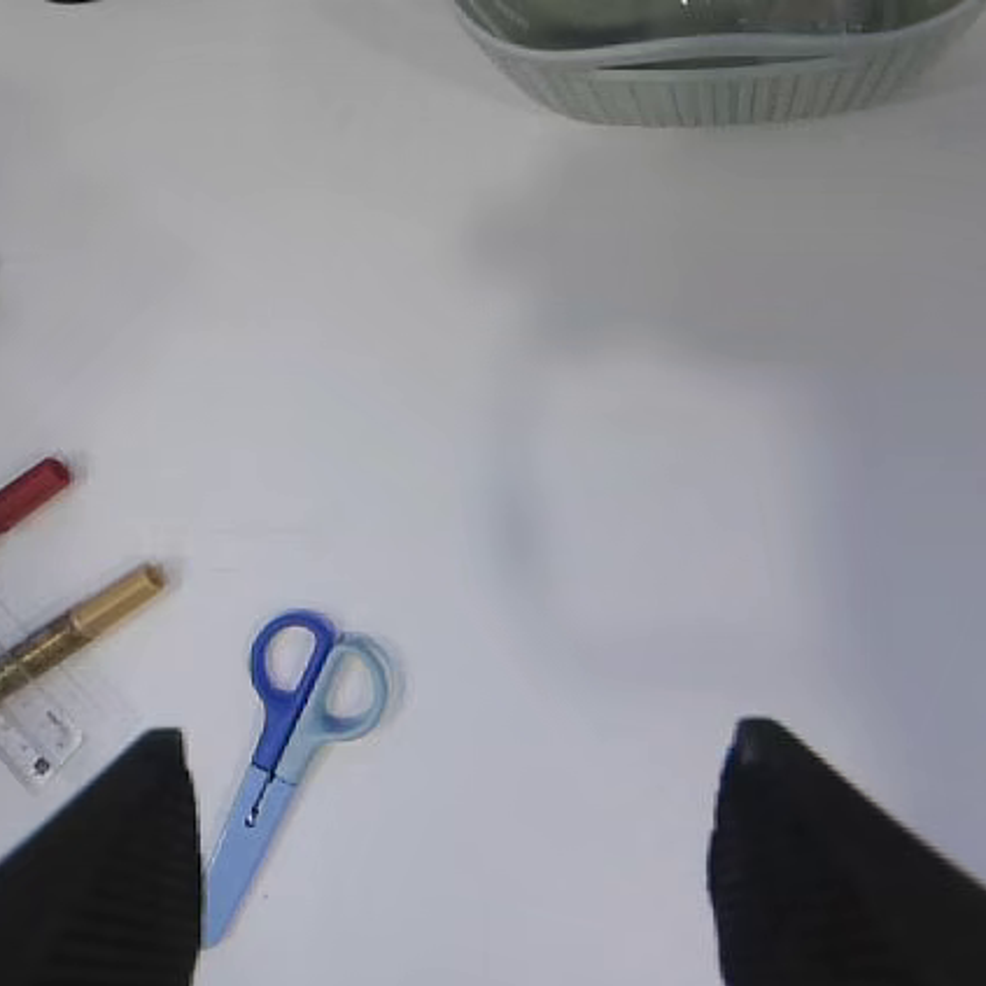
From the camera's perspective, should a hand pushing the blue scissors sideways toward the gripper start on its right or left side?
Left.
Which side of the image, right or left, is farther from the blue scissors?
Right.
